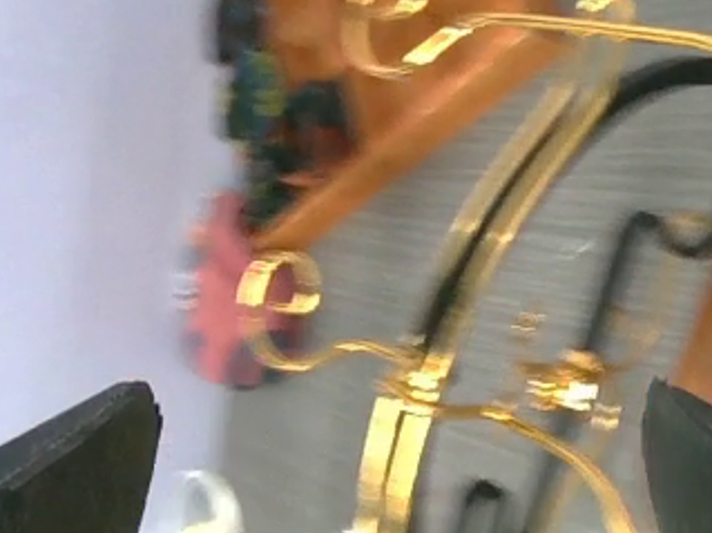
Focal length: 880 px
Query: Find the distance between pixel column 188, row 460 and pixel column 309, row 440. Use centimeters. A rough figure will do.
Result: As the crow flies, pixel column 188, row 460 to pixel column 309, row 440 is 24 centimetres.
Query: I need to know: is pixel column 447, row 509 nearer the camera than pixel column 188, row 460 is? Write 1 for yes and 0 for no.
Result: 1
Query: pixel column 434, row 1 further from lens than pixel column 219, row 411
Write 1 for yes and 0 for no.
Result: 0
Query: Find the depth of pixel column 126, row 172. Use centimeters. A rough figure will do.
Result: The depth of pixel column 126, row 172 is 90 centimetres.
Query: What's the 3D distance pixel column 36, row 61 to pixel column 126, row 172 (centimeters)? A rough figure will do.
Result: In the real scene, pixel column 36, row 61 and pixel column 126, row 172 are separated by 13 centimetres, point to point.
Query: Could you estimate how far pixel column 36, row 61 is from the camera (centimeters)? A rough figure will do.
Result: The distance from the camera to pixel column 36, row 61 is 83 centimetres.
